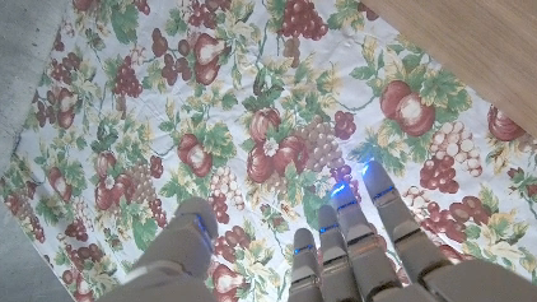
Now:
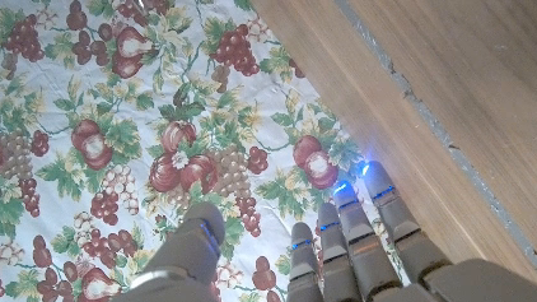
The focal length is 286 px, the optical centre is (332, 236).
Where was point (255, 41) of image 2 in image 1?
[318, 1]
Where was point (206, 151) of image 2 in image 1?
[293, 130]
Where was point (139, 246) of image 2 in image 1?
[251, 238]
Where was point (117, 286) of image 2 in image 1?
[241, 277]
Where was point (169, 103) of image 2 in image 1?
[251, 95]
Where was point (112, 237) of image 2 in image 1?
[228, 234]
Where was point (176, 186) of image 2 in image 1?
[272, 173]
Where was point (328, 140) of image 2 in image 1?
[418, 79]
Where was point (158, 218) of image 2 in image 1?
[263, 208]
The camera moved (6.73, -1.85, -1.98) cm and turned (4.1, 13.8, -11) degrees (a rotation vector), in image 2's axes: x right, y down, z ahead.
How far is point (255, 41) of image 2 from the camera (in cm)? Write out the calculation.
In image 1: (318, 1)
Lens distortion: small, but non-square pixels can throw off triangulation
Estimated depth ≈ 52.8 cm
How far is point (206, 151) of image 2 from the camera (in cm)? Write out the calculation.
In image 1: (293, 130)
Lens distortion: small, but non-square pixels can throw off triangulation
Estimated depth ≈ 52.2 cm
